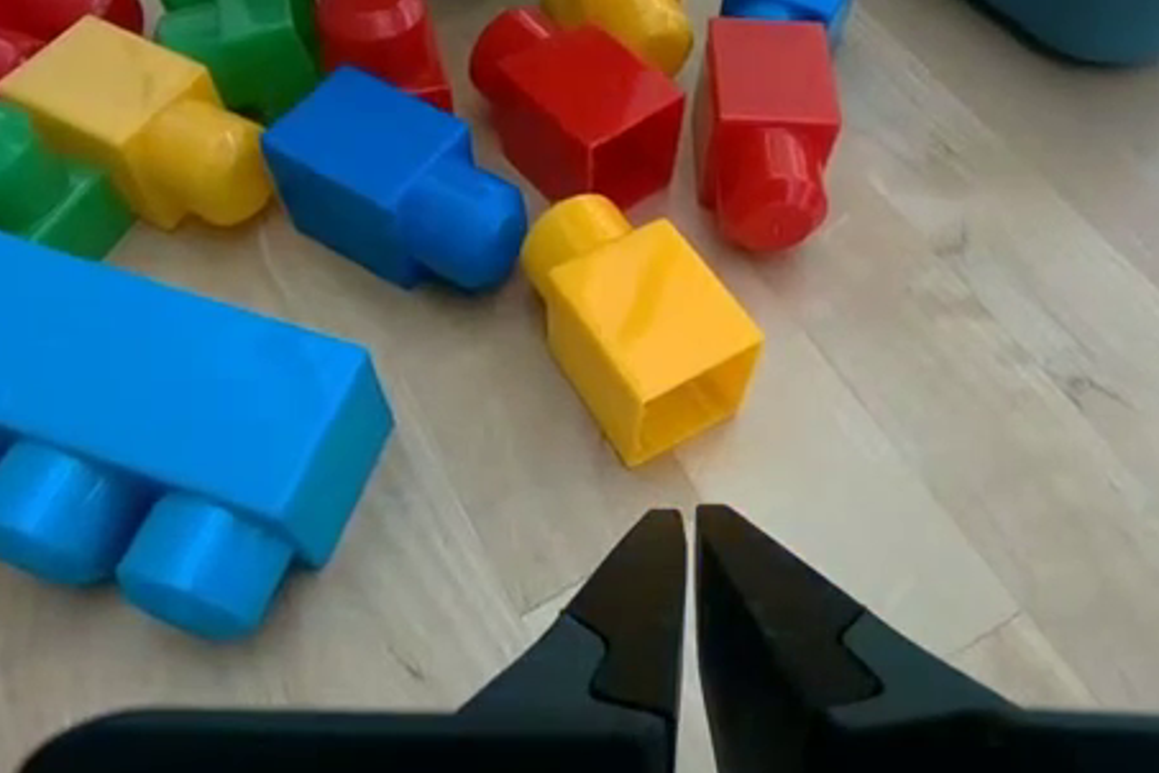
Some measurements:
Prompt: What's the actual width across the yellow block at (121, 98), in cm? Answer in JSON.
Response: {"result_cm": 3.3}

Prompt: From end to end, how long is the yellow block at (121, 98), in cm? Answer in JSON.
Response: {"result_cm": 6.2}

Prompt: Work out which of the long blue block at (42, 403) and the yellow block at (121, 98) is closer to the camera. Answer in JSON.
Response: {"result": "long blue block"}

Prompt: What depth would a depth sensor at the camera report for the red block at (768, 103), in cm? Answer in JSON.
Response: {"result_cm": 20.3}

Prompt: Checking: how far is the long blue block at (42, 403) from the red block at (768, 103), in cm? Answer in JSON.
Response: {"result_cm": 17.0}

